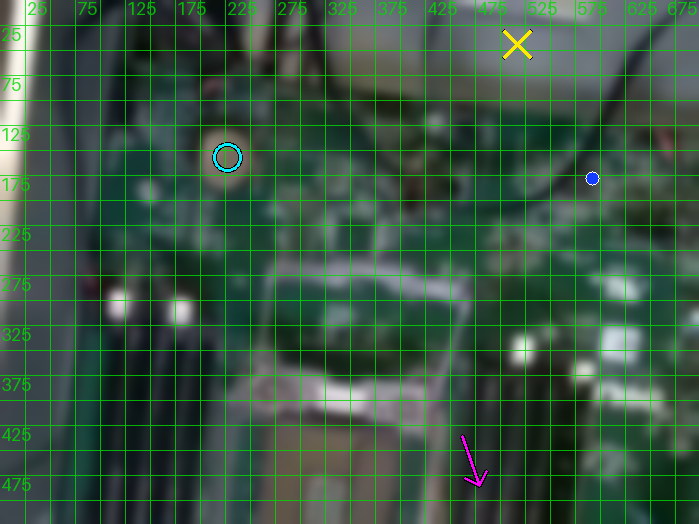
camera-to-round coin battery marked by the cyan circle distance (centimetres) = 36.5
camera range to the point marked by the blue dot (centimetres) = 38.0
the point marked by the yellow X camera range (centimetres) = 39.5
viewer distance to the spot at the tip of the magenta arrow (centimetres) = 36.6
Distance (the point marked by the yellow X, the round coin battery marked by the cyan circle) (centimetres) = 11.4
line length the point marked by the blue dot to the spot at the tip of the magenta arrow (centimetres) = 11.4
